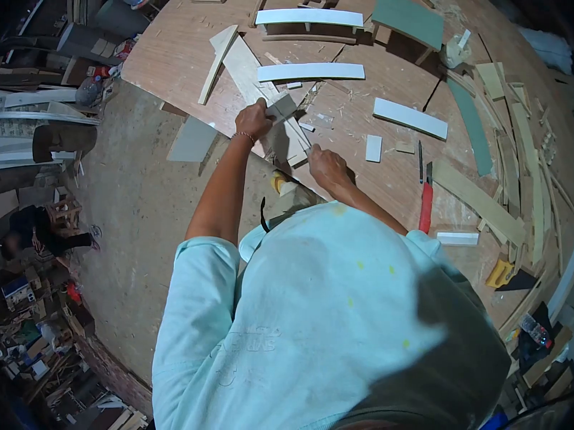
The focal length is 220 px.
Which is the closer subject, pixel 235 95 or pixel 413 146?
pixel 413 146

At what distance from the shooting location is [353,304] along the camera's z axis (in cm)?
19.6

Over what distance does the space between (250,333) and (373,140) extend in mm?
468

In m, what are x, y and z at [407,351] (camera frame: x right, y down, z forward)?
(0.102, 0.113, 0.139)

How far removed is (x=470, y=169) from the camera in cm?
43.0

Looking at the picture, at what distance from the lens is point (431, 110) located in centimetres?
42.7

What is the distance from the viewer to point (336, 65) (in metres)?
0.446

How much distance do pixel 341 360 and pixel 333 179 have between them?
325 mm

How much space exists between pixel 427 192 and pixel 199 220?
0.488m

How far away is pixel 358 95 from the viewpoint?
1.496 feet

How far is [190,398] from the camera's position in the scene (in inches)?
4.55

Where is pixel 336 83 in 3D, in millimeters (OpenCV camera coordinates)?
(119, -318, 456)

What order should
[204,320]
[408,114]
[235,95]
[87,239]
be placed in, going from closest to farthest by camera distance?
1. [204,320]
2. [408,114]
3. [235,95]
4. [87,239]

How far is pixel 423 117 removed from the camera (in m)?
0.419

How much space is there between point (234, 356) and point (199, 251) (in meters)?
0.128

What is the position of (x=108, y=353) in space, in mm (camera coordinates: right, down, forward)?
(-2706, 2066, 1988)

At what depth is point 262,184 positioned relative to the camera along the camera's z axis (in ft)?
4.260

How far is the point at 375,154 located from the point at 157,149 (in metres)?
1.584

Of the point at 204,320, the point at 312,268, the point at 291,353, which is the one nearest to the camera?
the point at 291,353

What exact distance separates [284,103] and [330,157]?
0.545 ft

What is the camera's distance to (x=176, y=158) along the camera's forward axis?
100.9cm

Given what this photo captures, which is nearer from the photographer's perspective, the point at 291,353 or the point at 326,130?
the point at 291,353

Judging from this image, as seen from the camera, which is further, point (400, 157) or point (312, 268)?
point (400, 157)
